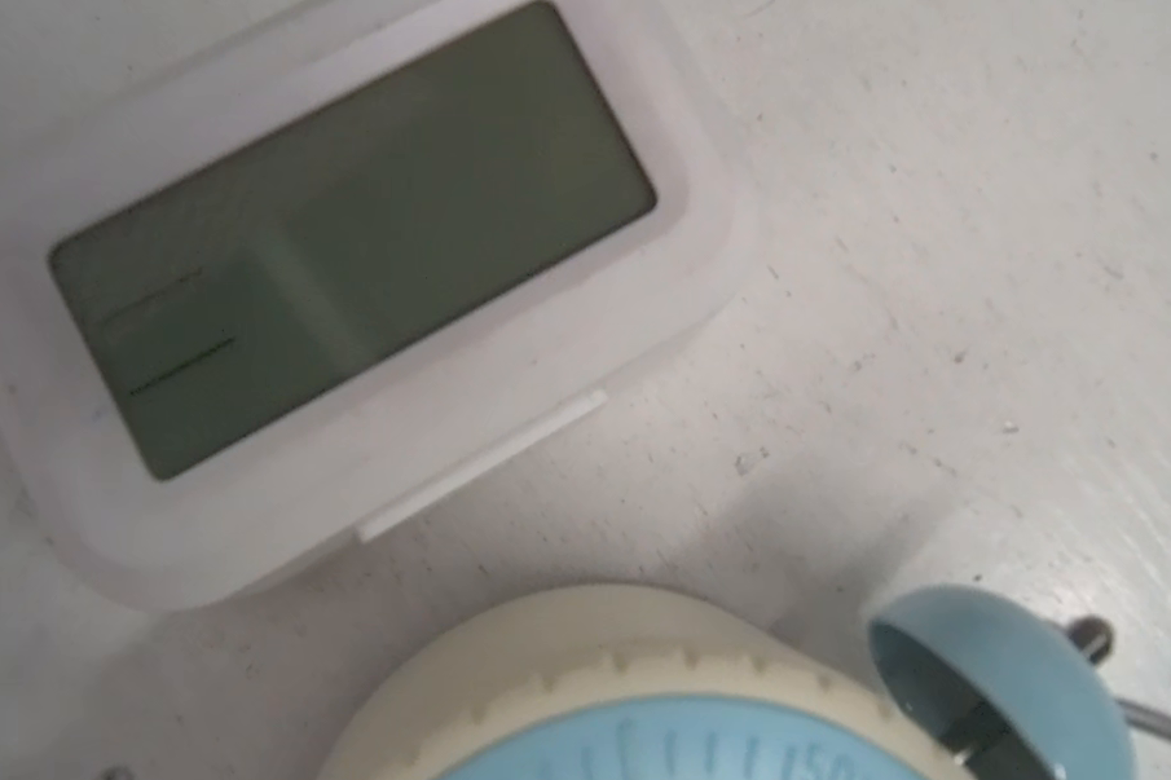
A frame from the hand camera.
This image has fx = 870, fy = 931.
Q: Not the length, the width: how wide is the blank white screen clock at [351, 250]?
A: 2.6 inches
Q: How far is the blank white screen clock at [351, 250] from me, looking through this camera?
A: 4.6 inches
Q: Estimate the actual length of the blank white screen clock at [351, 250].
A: 4.1 inches
